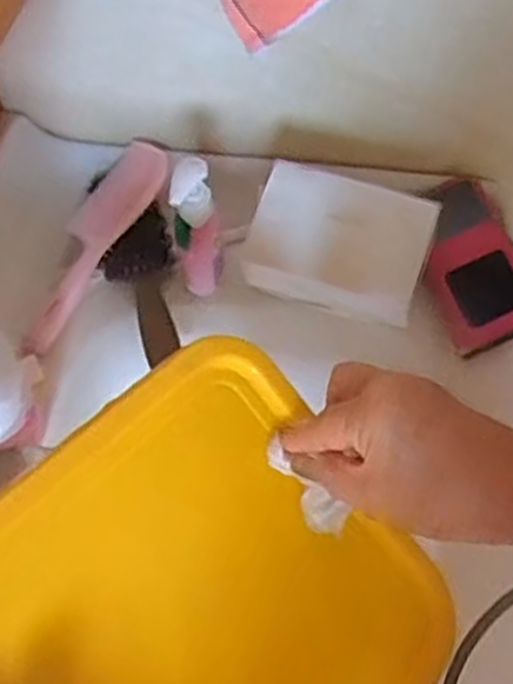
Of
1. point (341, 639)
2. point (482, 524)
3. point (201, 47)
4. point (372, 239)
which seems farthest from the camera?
point (201, 47)

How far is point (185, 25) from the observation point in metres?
0.650

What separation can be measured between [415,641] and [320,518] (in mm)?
91

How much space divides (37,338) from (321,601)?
33.9cm

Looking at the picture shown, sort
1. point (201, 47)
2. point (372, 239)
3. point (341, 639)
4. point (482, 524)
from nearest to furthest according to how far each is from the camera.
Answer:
point (482, 524)
point (341, 639)
point (372, 239)
point (201, 47)

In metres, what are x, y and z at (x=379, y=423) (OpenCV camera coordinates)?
(0.058, 0.038, 0.385)

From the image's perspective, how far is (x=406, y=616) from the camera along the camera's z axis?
46.8 cm

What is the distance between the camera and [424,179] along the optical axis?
74.0 centimetres

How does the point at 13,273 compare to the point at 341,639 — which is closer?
the point at 341,639

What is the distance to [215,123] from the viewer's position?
73.5cm

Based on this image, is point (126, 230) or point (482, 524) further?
point (126, 230)

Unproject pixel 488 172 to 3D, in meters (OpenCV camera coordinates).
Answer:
(0.218, -0.158, 0.730)

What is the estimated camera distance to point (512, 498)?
1.216ft

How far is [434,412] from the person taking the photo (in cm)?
38.9

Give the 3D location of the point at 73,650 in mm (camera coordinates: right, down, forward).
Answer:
(-77, 131, 383)

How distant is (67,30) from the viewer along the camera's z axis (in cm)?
67.4

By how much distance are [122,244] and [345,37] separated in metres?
0.262

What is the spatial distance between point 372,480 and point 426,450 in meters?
0.031

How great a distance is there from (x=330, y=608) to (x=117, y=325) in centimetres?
34.0

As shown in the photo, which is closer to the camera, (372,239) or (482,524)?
(482,524)

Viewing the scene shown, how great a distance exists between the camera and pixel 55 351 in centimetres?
68.0

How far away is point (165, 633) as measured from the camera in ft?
1.341

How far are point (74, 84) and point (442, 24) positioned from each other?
32.9 cm
